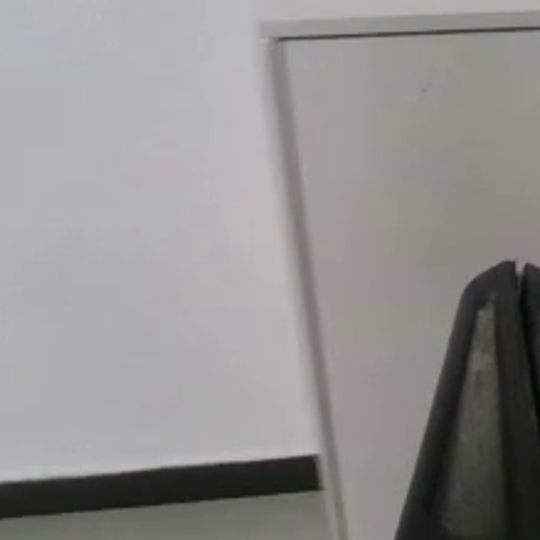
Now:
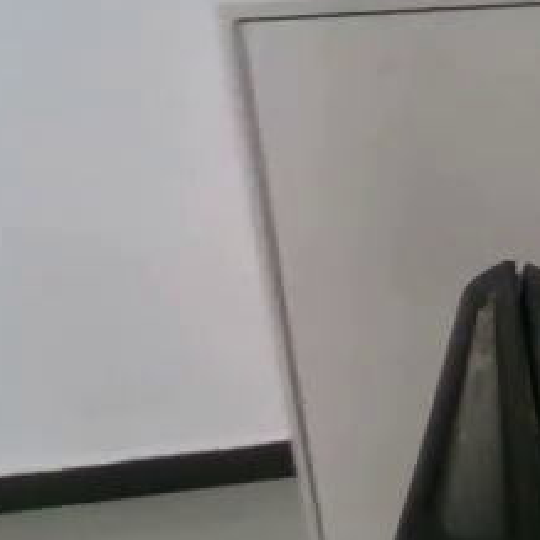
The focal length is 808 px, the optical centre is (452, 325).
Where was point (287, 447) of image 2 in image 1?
[313, 460]
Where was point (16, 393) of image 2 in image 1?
[48, 398]
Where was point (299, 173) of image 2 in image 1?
[335, 195]
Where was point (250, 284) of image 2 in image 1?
[284, 297]
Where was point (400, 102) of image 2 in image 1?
[442, 124]
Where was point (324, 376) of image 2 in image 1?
[354, 400]
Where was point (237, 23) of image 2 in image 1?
[277, 42]
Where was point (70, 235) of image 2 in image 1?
[106, 243]
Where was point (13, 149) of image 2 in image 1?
[52, 156]
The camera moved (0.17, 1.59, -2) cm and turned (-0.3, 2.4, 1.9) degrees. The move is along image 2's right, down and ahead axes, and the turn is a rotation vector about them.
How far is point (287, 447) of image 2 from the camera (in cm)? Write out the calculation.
In image 1: (313, 460)
Lens distortion: small
Corrected for the turn = (313, 460) rotated by (0.3, -2.4, -1.9) degrees = (283, 462)
Disparity in y = 462 − 447 = 15 px
Pixels from centre = 462 − 325 = 137 px
Depth = (focal length × move down − pixels from centre × move ahead) ÷ disparity = (808 × 1.59 − 137 × (-2)) ÷ 15 = (1284.72 − (-274)) ÷ 15 = 1558.72 ÷ 15 = 103.9 cm
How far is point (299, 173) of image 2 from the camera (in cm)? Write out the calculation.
In image 1: (335, 195)
Lens distortion: small
Corrected for the turn = (335, 195) rotated by (0.3, -2.4, -1.9) degrees = (296, 194)
Disparity in y = 194 − 173 = 21 px
Pixels from centre = 194 − 325 = -131 px
Depth = (focal length × move down − pixels from centre × move ahead) ÷ disparity = (808 × 1.59 − (-131) × (-2)) ÷ 21 = (1284.72 − 262) ÷ 21 = 1022.72 ÷ 21 = 48.7 cm
